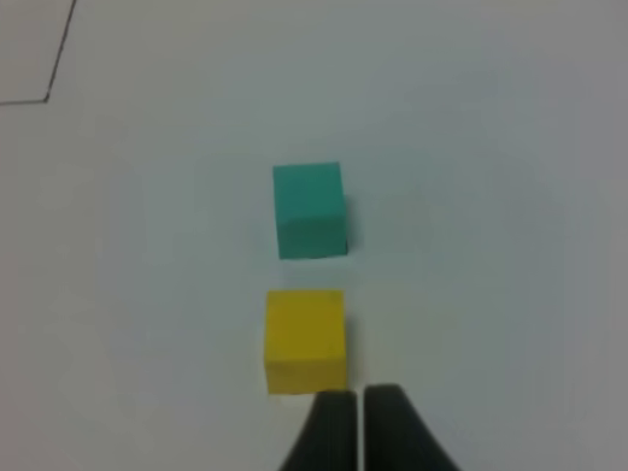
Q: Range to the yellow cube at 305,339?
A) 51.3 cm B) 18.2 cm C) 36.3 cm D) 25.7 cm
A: C) 36.3 cm
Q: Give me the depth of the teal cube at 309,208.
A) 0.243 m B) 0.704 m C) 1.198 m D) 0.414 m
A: D) 0.414 m
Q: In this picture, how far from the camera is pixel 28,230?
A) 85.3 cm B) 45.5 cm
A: B) 45.5 cm
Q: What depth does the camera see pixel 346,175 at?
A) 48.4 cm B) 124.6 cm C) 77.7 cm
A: A) 48.4 cm
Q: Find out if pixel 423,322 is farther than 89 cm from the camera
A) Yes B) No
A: B) No
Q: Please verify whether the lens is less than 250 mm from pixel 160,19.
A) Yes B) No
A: B) No
